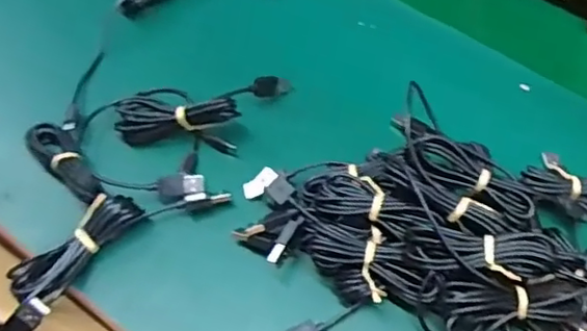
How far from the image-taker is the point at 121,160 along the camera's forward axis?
49.9cm

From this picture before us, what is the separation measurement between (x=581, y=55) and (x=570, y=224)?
0.201 metres

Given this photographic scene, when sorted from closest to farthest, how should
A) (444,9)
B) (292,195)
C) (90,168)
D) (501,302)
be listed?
1. (501,302)
2. (292,195)
3. (90,168)
4. (444,9)

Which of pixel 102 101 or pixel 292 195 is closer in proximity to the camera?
pixel 292 195

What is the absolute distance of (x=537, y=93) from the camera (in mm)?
490

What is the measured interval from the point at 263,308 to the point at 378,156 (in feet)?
0.427

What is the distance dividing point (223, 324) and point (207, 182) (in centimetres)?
9.9

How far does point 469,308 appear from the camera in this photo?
36.7 cm

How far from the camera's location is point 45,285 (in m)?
0.426

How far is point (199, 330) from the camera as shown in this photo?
443mm

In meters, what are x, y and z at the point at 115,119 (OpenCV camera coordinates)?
(-0.129, -0.035, 0.505)

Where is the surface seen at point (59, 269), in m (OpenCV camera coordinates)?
(-0.143, 0.065, 0.433)

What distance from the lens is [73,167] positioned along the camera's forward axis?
0.462 m

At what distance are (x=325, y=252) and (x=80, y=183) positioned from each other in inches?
6.80

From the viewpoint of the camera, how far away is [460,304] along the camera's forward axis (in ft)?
1.204

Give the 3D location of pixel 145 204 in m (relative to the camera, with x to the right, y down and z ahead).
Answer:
(-0.098, 0.027, 0.461)

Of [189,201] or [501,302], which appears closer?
[501,302]

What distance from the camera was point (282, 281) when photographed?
17.46 inches

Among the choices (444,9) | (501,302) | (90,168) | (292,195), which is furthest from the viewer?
(444,9)

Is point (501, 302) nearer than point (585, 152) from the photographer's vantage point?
Yes

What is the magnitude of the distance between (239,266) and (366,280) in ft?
0.328

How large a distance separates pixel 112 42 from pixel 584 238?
1.353 ft

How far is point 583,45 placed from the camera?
53.8 cm
